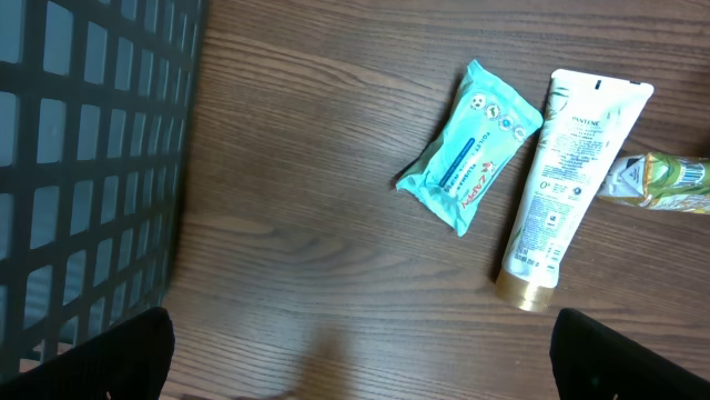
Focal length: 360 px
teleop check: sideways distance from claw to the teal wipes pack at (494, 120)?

Right by 116 millimetres.

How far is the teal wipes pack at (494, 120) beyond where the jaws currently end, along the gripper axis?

Around 232 millimetres.

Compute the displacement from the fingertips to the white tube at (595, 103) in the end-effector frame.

Right by 211 millimetres, up by 10 millimetres, forward by 251 millimetres.

